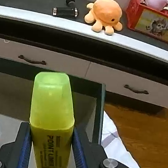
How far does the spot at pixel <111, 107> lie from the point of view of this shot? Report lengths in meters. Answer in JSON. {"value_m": 1.139}
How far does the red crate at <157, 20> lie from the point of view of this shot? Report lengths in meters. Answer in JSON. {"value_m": 0.913}
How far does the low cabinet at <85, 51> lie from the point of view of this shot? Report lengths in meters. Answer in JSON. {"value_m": 0.920}
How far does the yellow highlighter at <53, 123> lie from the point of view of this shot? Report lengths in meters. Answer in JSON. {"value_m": 0.101}
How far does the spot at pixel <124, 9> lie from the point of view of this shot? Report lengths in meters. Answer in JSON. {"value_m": 1.107}
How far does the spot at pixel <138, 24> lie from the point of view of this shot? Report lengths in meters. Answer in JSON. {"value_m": 0.943}
